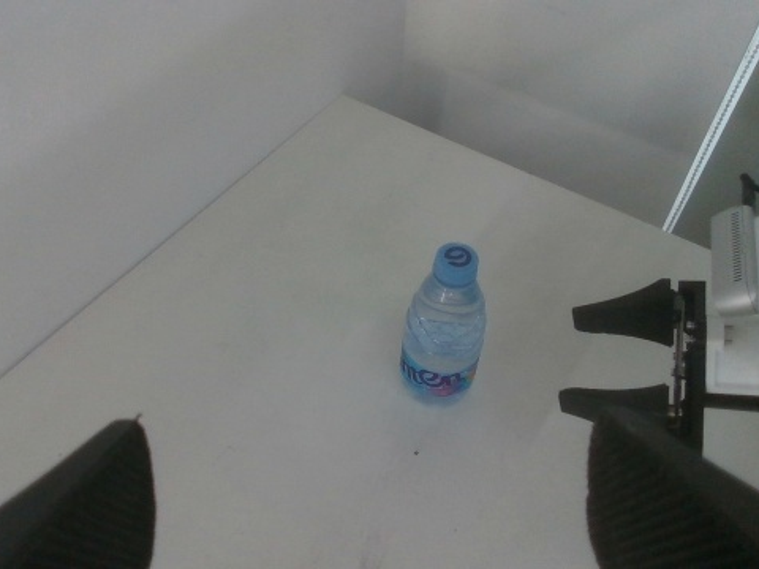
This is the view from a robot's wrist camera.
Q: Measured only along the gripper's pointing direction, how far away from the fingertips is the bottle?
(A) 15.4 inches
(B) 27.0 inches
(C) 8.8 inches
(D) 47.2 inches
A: A
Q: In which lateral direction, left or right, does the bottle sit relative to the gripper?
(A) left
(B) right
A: B
